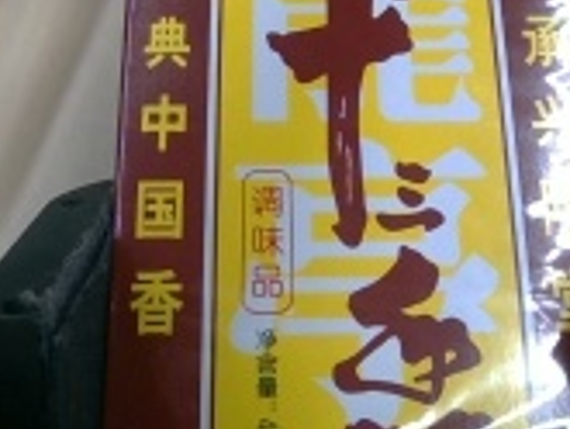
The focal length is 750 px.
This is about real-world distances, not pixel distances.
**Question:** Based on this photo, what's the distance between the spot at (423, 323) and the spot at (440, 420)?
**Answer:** The distance from the spot at (423, 323) to the spot at (440, 420) is 1.0 cm.

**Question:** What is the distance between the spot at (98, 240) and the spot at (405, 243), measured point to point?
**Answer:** The straight-line distance between the spot at (98, 240) and the spot at (405, 243) is 3.2 cm.

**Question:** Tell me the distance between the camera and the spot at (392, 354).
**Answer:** In this image, the depth of the spot at (392, 354) is roughly 7.6 cm.

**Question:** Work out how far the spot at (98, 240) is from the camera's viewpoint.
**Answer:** From the lens, the spot at (98, 240) is about 7.9 cm away.

